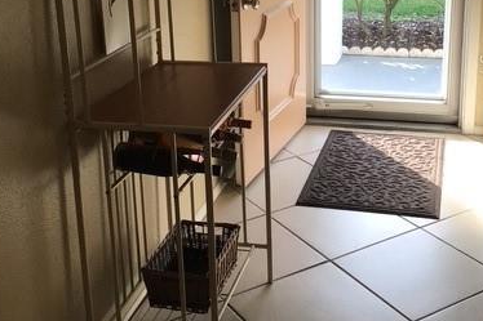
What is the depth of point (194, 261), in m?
2.09
